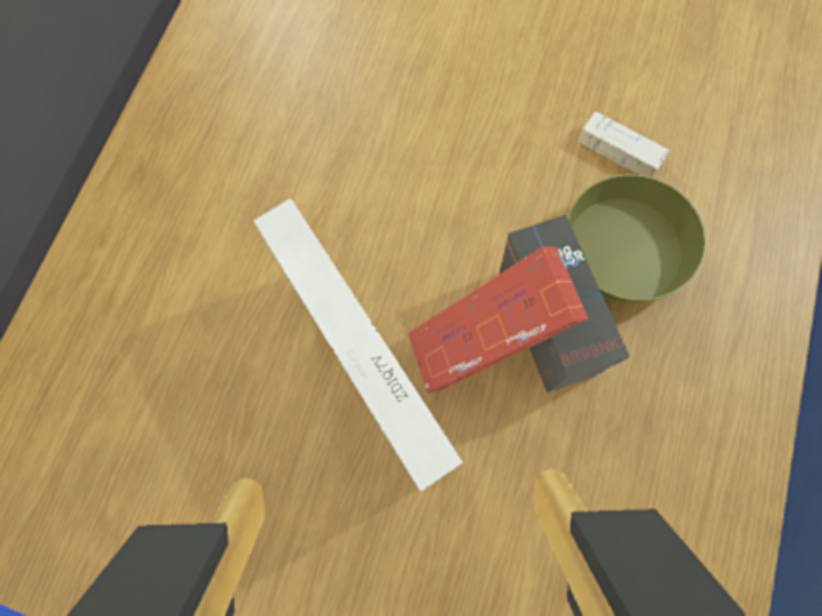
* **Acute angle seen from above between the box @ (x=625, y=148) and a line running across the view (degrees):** 36
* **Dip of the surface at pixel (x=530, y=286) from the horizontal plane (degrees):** 46
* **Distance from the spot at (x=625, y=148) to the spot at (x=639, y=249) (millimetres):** 101
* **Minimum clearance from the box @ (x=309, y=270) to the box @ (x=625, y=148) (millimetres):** 282
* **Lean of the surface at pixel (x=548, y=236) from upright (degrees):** 90
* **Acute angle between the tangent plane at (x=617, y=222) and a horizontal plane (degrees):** 0
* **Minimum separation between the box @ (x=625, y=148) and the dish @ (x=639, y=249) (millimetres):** 21
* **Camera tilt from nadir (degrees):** 16
